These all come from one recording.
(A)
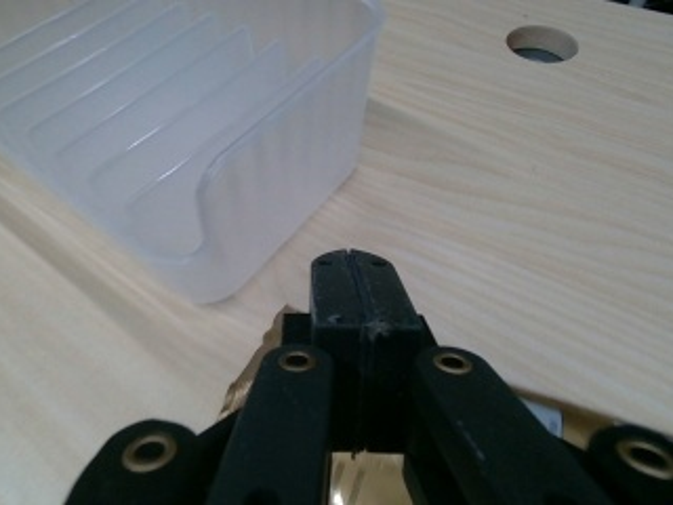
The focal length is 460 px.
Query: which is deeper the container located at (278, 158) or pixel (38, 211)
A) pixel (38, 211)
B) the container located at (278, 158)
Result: A
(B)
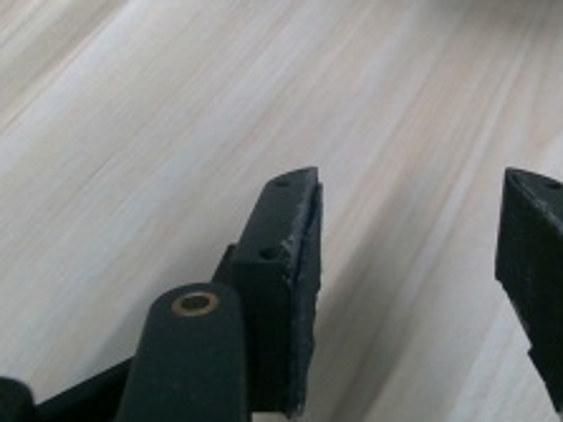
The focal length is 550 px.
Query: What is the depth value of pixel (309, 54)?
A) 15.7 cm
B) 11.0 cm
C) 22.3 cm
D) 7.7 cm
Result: A
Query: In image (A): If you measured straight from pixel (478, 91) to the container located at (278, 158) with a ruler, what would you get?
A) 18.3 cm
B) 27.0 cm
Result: A
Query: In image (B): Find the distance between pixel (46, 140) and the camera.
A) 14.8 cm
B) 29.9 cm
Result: A
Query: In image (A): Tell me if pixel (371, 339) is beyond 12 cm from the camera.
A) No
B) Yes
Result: A
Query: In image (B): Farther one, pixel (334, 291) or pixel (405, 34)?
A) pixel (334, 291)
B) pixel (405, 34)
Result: B
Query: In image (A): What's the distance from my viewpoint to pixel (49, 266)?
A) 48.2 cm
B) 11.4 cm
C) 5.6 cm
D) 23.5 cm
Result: D
